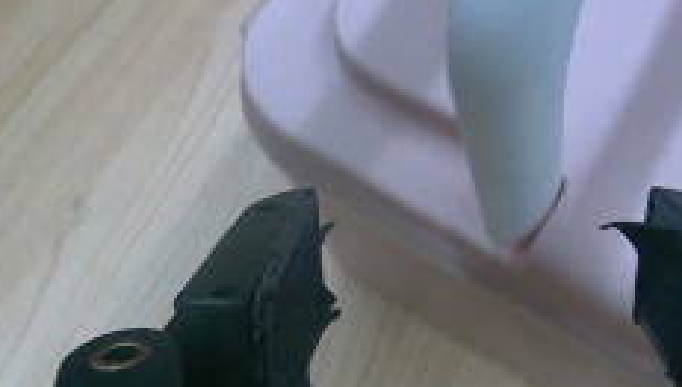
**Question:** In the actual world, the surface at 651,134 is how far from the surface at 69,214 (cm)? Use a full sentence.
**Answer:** The surface at 651,134 and the surface at 69,214 sit about 25.1 centimeters from each other.

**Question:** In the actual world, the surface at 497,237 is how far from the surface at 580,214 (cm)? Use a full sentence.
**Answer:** The direct distance between the surface at 497,237 and the surface at 580,214 works out to 2.1 centimeters.

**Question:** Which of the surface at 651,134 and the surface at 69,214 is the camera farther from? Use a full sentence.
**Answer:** In terms of distance to the camera, between the surface at 651,134 and the surface at 69,214 the larger belongs to the surface at 69,214.

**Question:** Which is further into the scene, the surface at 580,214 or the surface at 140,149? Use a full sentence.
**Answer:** Of the two, the surface at 580,214 and the surface at 140,149, the farther is the surface at 140,149.

